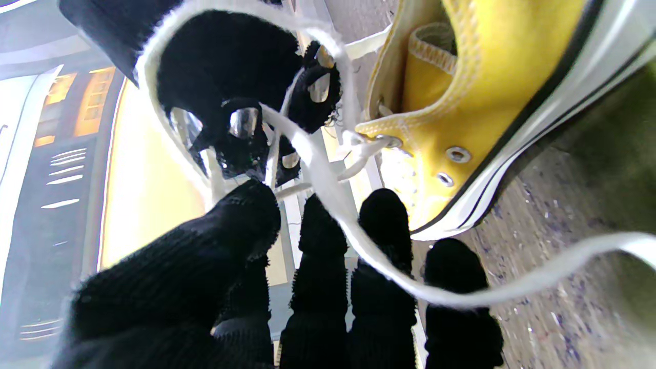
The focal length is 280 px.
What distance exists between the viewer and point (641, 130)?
81 millimetres

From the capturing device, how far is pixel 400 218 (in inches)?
4.44

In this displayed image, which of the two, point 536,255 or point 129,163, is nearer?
point 536,255

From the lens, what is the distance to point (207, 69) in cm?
13.5

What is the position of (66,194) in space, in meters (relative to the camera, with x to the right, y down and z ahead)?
(-0.465, -0.008, 0.511)

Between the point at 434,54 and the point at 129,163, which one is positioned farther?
the point at 129,163

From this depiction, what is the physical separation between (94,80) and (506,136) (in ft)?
2.683

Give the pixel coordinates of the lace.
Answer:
(328, 189)

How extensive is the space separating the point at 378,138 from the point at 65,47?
0.931 m

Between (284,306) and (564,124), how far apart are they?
15.79 inches

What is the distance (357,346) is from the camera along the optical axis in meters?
0.097

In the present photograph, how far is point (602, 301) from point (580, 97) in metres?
0.078

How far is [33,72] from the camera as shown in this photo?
66.0 cm

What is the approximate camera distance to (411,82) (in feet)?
0.395

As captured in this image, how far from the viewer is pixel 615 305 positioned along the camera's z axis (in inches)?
3.84

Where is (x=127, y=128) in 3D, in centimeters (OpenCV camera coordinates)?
(-38.9, -14.3, 56.8)

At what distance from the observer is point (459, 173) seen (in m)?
0.120
